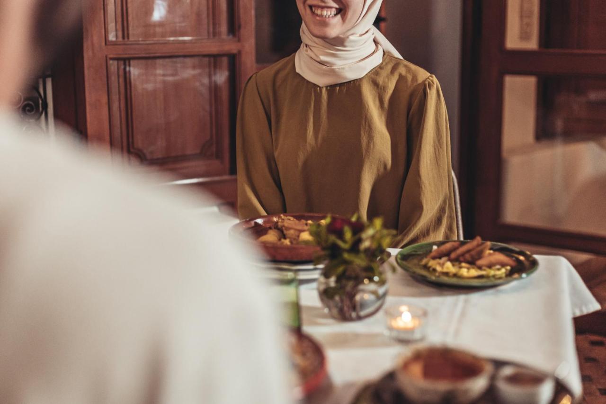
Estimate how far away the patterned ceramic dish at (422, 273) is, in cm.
128.5
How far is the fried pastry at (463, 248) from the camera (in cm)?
133.1
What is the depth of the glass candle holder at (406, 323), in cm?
102.3
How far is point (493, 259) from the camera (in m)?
1.29
